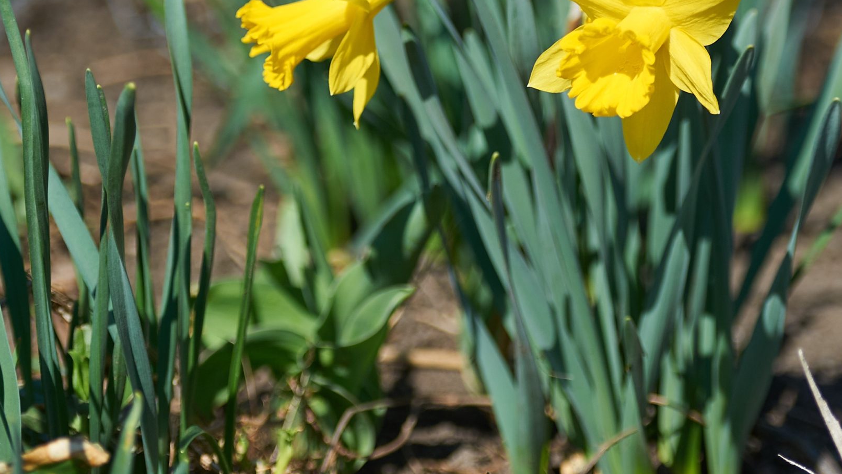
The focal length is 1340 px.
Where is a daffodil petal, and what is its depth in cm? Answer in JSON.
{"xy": [652, 114], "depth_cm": 46.1}
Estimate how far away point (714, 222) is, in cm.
51.6
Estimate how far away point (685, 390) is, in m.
0.556
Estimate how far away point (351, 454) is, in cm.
59.8
